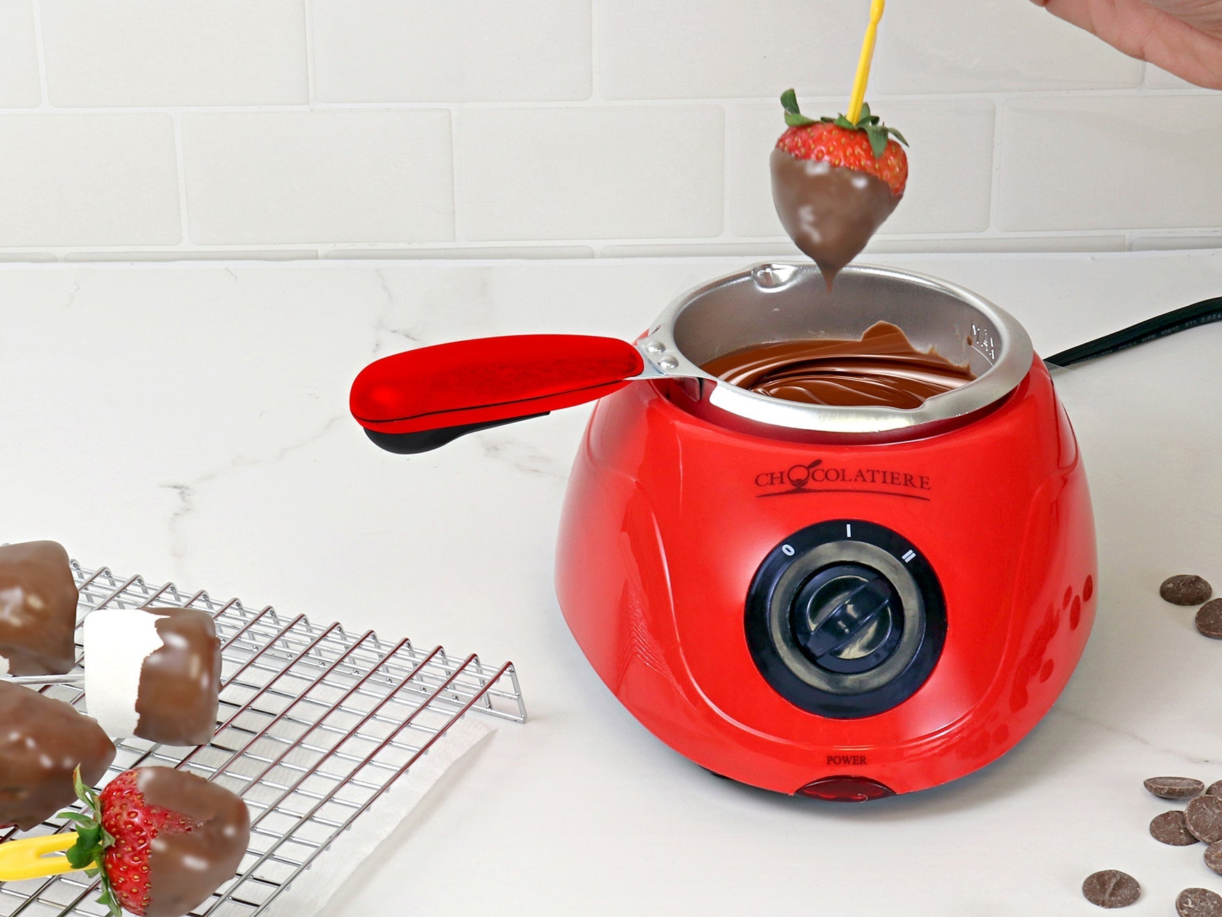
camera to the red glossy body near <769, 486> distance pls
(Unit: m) 0.607 meters
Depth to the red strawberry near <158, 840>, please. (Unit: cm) 54.6 centimeters
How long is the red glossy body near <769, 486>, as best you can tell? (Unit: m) 0.138 meters
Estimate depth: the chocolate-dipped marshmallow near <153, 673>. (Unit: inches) 23.4 inches
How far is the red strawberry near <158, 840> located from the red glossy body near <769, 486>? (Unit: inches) 6.9 inches
